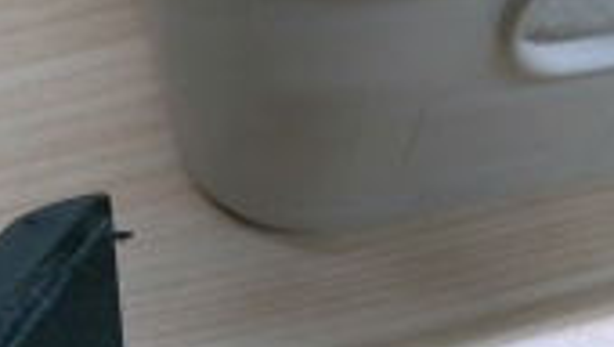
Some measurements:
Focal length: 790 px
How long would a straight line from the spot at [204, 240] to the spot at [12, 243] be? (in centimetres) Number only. 7.8
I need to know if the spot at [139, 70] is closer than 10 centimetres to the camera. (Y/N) N
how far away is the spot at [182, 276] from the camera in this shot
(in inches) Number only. 6.1
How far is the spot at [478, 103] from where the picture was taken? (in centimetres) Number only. 13.1
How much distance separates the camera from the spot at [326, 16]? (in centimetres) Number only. 10.5
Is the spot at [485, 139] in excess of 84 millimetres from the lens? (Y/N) Y
